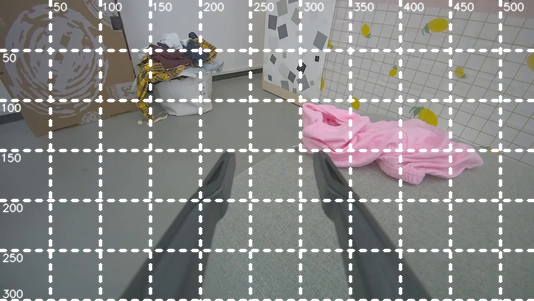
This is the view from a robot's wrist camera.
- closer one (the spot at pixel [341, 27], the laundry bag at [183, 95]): spot at pixel [341, 27]
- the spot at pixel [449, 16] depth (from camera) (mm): 719
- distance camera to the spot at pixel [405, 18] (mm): 822
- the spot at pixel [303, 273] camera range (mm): 208
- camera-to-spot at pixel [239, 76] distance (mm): 2029
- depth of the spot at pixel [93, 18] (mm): 958
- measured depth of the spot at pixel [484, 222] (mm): 248
